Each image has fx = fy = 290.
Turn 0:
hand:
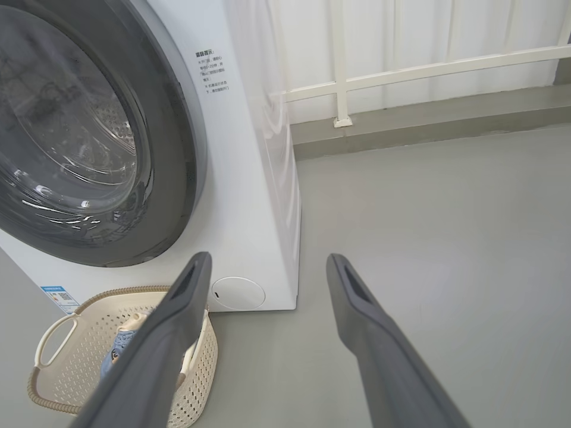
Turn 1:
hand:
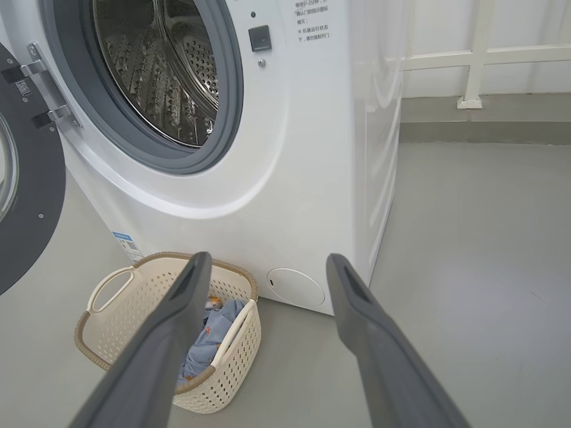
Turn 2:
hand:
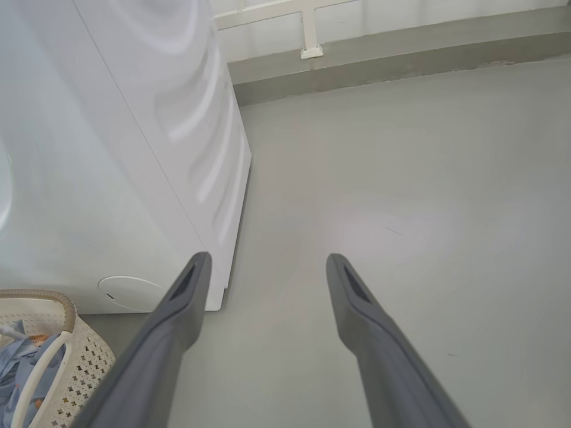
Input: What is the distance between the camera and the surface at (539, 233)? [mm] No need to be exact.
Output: Roughly 442 mm
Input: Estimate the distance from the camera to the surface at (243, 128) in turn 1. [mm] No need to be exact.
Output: Roughly 358 mm
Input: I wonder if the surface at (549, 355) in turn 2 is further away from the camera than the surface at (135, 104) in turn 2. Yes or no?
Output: Yes
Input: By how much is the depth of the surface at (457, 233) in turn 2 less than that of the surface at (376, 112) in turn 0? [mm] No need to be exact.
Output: 746 mm
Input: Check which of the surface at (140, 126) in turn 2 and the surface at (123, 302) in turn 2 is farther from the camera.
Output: The surface at (123, 302) in turn 2
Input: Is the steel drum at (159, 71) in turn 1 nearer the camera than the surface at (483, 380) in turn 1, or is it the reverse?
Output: The surface at (483, 380) in turn 1
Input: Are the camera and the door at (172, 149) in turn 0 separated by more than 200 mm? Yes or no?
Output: Yes
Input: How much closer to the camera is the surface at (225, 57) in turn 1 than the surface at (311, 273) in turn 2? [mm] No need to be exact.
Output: 153 mm
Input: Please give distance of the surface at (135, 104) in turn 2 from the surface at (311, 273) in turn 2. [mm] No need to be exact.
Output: Roughly 331 mm
